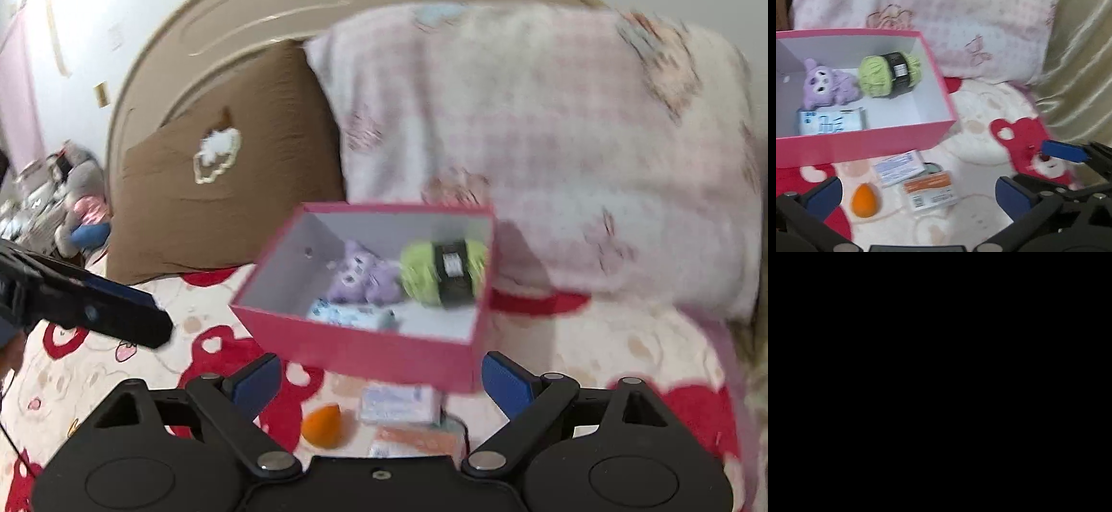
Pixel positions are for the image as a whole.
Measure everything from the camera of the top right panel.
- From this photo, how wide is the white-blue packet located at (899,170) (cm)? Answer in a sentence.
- The real width of the white-blue packet located at (899,170) is roughly 4.5 cm.
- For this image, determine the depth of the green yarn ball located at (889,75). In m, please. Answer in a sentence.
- In camera coordinates, the green yarn ball located at (889,75) has a depth of 0.434 m.
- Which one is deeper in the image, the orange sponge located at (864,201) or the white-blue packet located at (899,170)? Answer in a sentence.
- Seen from the camera, of the white-blue packet located at (899,170) and the orange sponge located at (864,201) the further one is the white-blue packet.
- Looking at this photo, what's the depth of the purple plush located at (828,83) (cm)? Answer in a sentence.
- Relative to the camera, the purple plush located at (828,83) sits at a depth of 41.6 cm.
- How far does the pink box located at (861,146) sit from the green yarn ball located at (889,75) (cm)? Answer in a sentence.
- From the green yarn ball located at (889,75) to the pink box located at (861,146) it is 14.5 cm.
